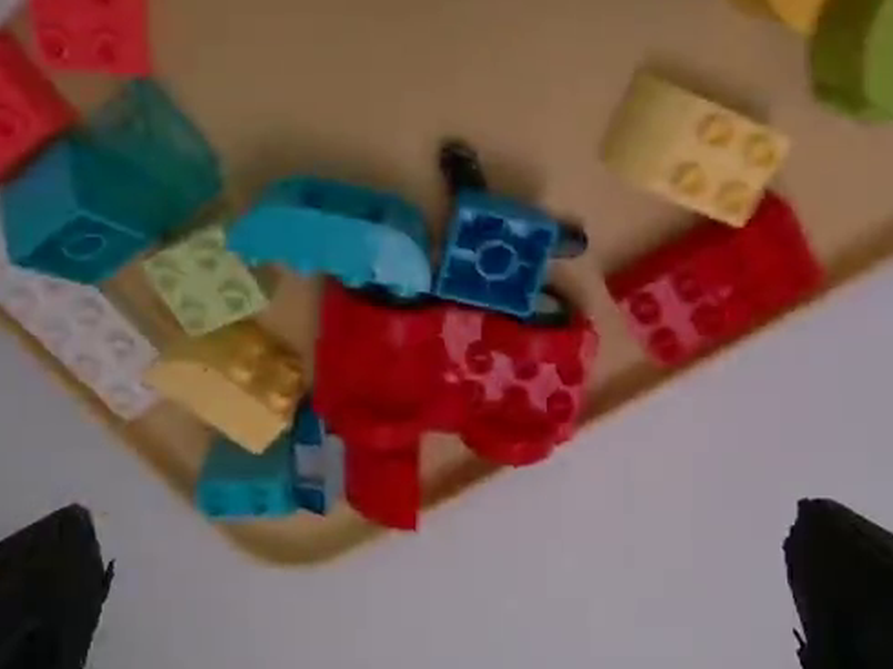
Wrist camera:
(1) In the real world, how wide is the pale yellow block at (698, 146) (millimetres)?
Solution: 33 millimetres.
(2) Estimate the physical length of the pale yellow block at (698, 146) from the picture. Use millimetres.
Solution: 53 millimetres.
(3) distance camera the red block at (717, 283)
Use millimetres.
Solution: 235 millimetres.
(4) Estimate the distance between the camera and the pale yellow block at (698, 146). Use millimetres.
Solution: 220 millimetres.
